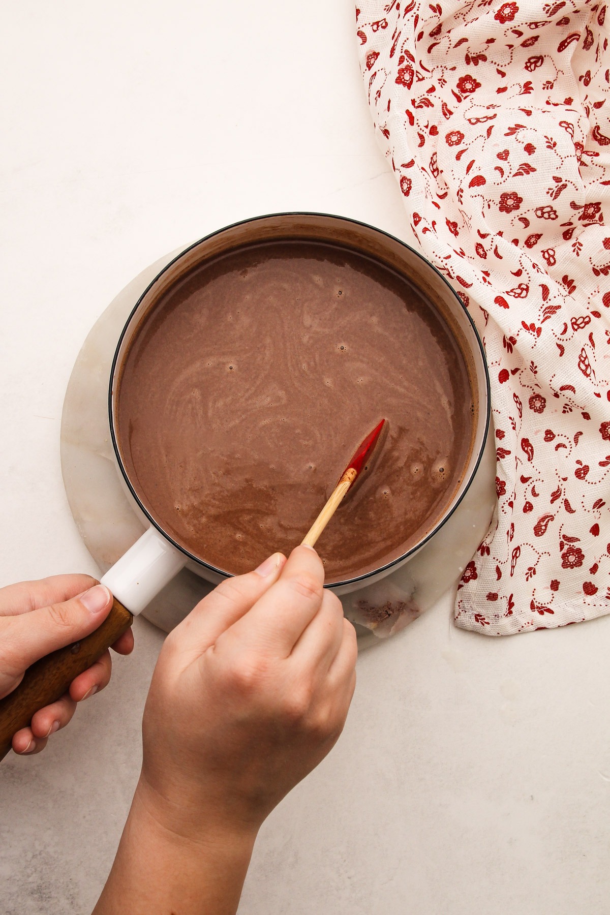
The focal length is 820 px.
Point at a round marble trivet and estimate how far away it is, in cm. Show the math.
Location: (126, 526)
Endpoints: (64, 431), (448, 585)
Size in pixels = √((448 − 64)² + (585 − 431)²) = 414 px
Physical size ≈ 21.8 cm
Distance = focal length × physical size ÷ size in pixels = 820 × 21.8 ÷ 414 = 43.2 cm
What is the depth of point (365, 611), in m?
0.429
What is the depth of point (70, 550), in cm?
45.1
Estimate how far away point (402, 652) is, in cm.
45.3
